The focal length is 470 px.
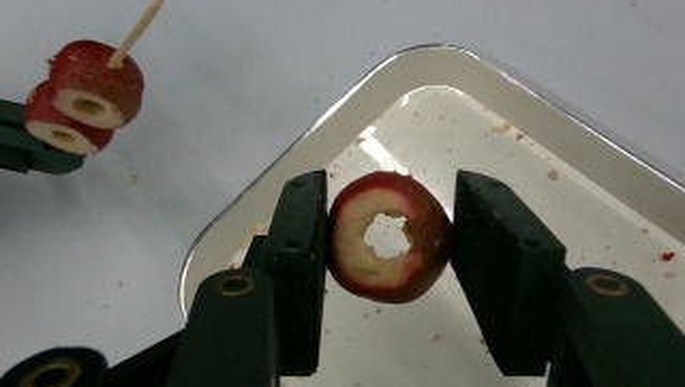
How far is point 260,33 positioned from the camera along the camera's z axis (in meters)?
0.24

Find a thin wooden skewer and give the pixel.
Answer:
(138, 24)

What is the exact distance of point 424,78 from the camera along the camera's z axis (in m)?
0.20

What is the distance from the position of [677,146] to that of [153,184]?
0.22 metres

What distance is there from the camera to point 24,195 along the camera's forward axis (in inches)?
9.95

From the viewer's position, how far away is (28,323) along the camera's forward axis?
0.22m

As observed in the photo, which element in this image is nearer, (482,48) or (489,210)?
(489,210)

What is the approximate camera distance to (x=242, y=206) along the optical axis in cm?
18.8

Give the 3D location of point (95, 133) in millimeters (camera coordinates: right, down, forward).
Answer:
(-92, -22, 173)

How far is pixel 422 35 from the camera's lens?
0.21 metres

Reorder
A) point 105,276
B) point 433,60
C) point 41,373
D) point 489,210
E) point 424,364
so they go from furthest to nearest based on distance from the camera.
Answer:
point 105,276
point 433,60
point 424,364
point 489,210
point 41,373

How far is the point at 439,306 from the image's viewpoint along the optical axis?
0.16m

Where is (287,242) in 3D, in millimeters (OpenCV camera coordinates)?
(-8, 8, 73)

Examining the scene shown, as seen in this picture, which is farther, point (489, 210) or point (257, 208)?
point (257, 208)

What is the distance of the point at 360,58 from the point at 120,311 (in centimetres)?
15.7

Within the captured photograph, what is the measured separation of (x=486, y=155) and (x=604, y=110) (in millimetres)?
47

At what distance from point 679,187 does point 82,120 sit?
0.650 ft

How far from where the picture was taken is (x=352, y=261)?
0.279 feet
